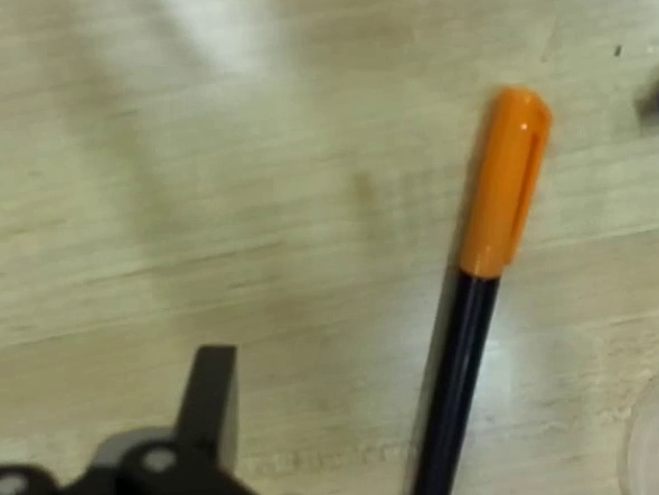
Q1. what's the real distance pixel (13, 400) to the orange cap near (509, 185)
Options: 2 inches | 5 inches | 3 inches
A1. 5 inches

Q2. Find the distance between the orange cap near (509, 185) and the camera.
Options: 7 inches | 11 inches | 5 inches
A2. 7 inches

Q3. Estimate the camera's range to pixel (632, 441).
Options: 8 inches | 4 inches | 30 inches | 16 inches
A3. 8 inches

Q4. Range to pixel (13, 400)?
Options: 15 inches | 8 inches | 53 inches | 28 inches
A4. 8 inches

Q5. Could you tell me how far apart pixel (435, 156) and pixel (300, 467) really are?
Options: 6 inches | 1 inch | 2 inches | 4 inches
A5. 4 inches

